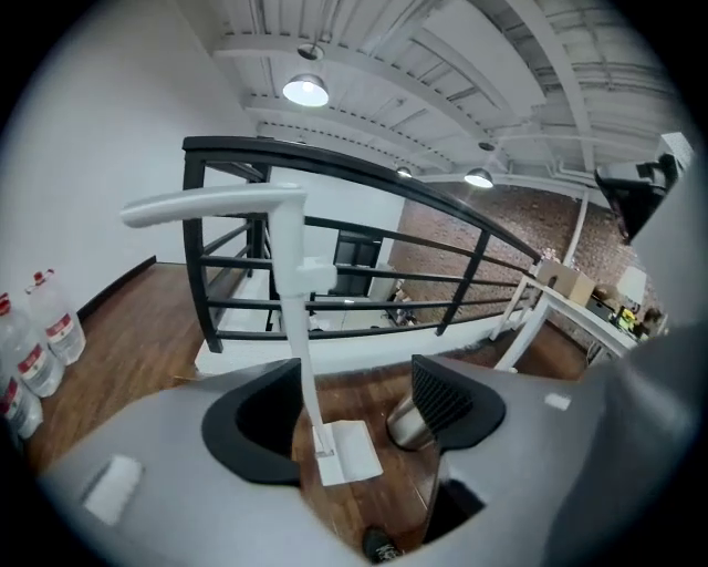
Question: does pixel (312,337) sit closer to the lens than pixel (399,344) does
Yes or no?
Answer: yes

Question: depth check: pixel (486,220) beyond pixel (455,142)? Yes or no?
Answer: no

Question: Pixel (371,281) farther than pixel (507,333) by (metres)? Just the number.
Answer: 5.94

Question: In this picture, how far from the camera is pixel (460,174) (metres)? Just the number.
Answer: 3.86

